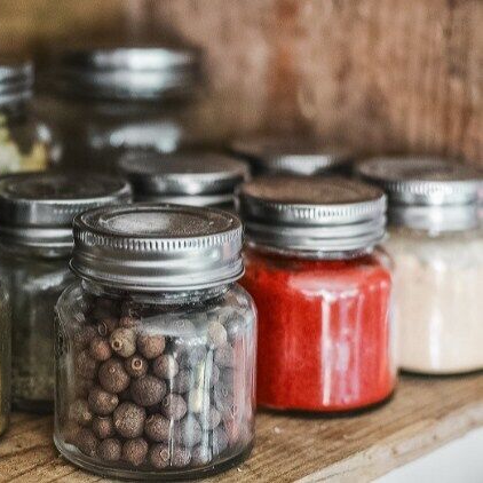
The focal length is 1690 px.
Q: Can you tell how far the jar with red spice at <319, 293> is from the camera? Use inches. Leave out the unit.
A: 21.5
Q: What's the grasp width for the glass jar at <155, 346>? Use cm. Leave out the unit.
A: 5.9
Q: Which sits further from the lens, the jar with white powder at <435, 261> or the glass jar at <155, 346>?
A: jar with white powder
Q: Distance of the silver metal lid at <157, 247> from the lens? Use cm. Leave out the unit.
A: 49.9
